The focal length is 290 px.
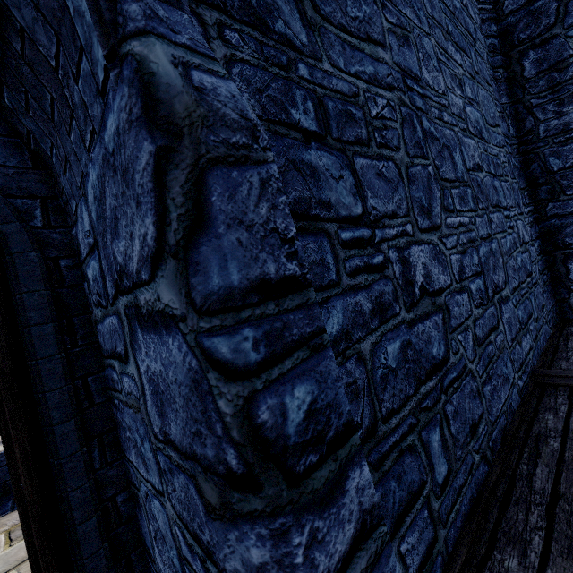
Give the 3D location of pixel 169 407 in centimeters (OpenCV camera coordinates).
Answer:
(-38, 39, 92)

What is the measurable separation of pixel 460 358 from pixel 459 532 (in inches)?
41.0

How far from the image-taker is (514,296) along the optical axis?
338cm

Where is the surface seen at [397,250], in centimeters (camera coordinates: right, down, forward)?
(68, -22, 176)

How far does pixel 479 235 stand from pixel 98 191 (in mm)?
3204

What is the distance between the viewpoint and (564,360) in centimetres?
356

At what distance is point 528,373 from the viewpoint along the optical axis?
325cm

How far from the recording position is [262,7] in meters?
1.31

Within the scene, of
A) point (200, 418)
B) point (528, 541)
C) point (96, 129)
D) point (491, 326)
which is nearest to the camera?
point (200, 418)

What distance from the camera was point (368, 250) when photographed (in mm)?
1548

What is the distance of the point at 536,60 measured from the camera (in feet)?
15.8

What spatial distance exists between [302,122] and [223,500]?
1490 mm

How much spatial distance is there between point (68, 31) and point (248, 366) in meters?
1.21

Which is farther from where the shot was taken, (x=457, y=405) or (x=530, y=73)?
(x=530, y=73)

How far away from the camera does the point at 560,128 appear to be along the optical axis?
4.78m

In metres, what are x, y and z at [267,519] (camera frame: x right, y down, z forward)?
(-0.05, 0.57, 0.70)

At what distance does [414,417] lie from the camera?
1572mm

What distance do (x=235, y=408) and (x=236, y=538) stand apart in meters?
0.35

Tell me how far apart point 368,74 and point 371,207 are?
3.18 feet

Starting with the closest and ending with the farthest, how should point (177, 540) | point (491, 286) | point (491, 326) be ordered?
point (177, 540), point (491, 326), point (491, 286)

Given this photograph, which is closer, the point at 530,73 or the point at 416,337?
the point at 416,337

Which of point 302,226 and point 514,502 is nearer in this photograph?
point 302,226

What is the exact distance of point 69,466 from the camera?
1.55 m
